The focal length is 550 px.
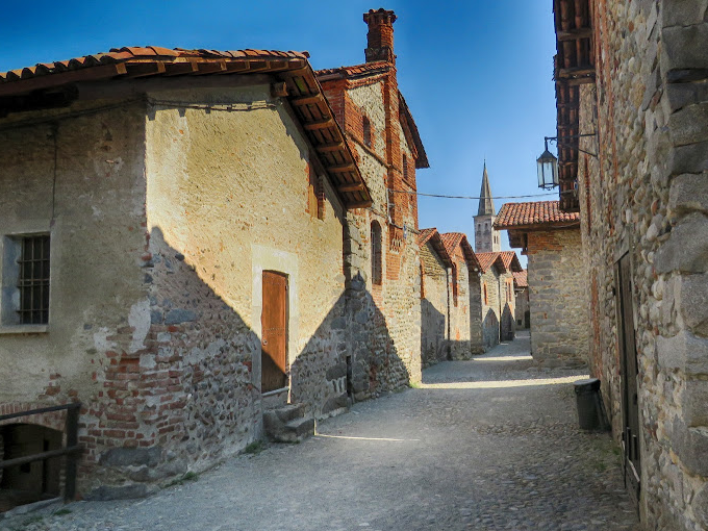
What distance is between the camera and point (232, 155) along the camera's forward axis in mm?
6751

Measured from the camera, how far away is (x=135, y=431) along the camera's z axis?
5237 mm

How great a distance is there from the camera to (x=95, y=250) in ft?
17.9

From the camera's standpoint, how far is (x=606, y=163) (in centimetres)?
532

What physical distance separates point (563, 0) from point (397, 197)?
6.43m

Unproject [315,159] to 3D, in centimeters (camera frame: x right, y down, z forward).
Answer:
(-64, -177, 925)

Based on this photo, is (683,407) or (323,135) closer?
(683,407)

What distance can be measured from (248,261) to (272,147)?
5.71 feet

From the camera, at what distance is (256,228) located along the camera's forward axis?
24.0 feet

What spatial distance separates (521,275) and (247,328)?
116ft

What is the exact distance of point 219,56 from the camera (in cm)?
583

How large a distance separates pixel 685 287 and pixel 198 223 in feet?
16.0

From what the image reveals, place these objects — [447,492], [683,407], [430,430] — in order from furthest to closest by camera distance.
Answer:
[430,430] → [447,492] → [683,407]

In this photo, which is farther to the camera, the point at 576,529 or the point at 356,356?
the point at 356,356

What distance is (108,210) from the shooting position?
213 inches

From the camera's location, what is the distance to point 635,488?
4.17 m

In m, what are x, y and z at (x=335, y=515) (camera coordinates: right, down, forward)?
(-0.15, 2.08, 4.57)

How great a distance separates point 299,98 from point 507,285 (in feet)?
90.2

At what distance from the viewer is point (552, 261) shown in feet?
50.2

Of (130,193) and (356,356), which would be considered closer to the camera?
(130,193)

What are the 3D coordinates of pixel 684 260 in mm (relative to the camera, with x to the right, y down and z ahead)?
(1506, -21, 2459)

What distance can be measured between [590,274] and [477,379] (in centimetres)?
567

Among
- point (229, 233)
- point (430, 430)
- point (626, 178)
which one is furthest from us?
point (430, 430)
